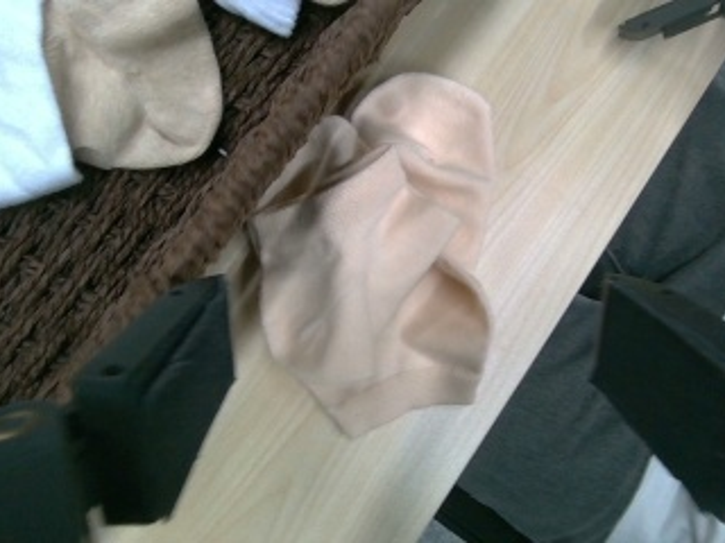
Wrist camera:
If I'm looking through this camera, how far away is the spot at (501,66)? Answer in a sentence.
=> From the lens, the spot at (501,66) is about 0.238m away.
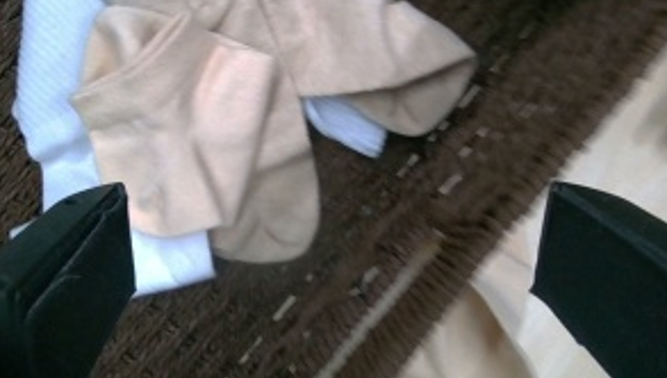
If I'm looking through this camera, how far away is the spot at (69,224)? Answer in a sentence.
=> From the lens, the spot at (69,224) is about 0.074m away.
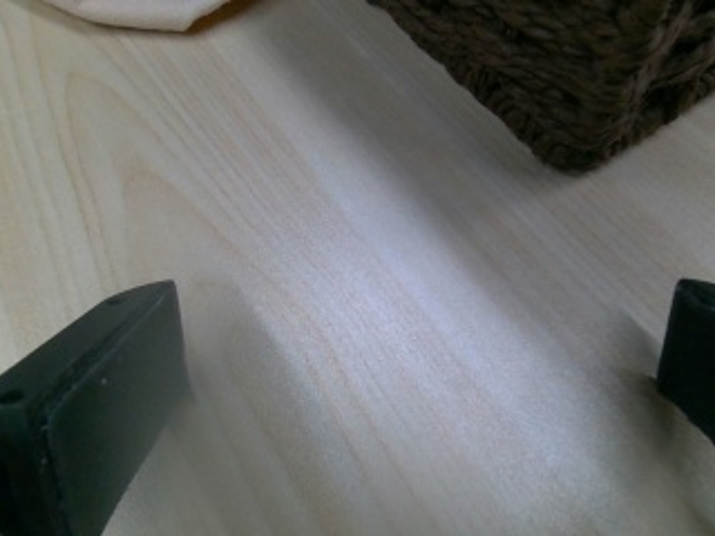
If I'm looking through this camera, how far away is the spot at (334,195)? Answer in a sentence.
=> From the lens, the spot at (334,195) is about 0.114m away.
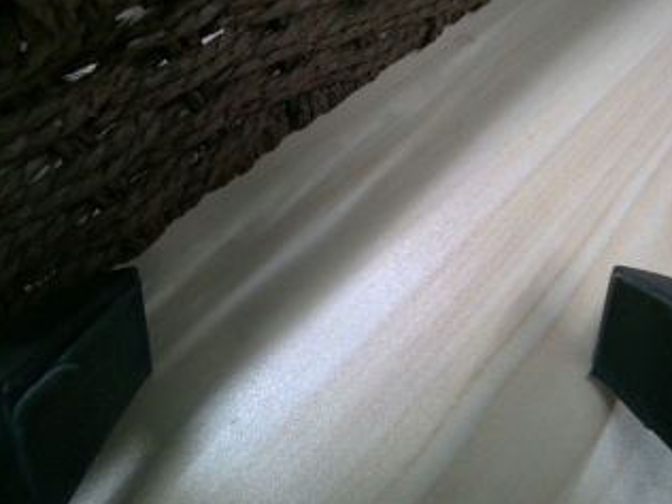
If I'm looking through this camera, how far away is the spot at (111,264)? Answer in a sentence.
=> From the lens, the spot at (111,264) is about 0.093m away.
